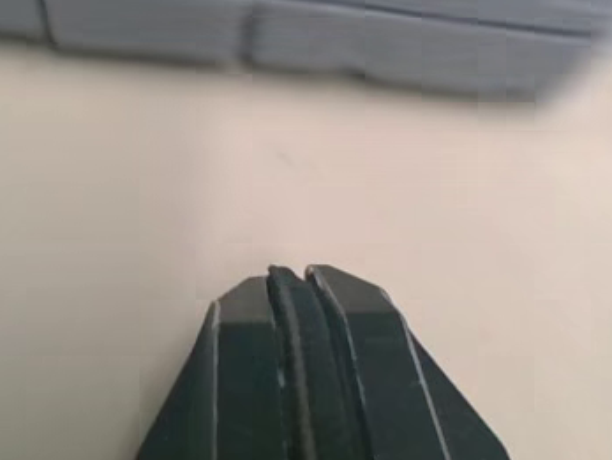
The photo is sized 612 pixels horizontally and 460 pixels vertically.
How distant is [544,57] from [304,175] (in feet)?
0.171

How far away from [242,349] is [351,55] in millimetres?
78

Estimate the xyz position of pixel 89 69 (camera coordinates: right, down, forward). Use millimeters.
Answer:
(-42, -31, 131)

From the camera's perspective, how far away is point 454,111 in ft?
0.466

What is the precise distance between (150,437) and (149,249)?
5.7 centimetres

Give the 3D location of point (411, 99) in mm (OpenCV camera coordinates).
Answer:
(21, -26, 141)

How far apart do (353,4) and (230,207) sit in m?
0.042

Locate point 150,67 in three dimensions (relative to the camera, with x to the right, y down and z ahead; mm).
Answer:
(-31, -32, 134)

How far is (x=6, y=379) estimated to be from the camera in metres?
0.101

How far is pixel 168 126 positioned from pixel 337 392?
7.6 cm

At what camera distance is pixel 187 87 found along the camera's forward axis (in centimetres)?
13.3

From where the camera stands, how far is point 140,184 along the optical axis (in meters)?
0.121

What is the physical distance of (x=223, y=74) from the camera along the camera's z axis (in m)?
0.136

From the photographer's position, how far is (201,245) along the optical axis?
11.8 cm

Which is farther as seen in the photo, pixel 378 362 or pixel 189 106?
pixel 189 106

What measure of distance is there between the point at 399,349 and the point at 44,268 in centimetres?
6.7

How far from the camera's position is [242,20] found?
0.124m

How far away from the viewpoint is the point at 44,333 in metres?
0.106

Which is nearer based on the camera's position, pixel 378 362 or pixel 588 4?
pixel 378 362

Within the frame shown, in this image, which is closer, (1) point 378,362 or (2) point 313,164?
(1) point 378,362

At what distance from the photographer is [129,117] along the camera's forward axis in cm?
12.7
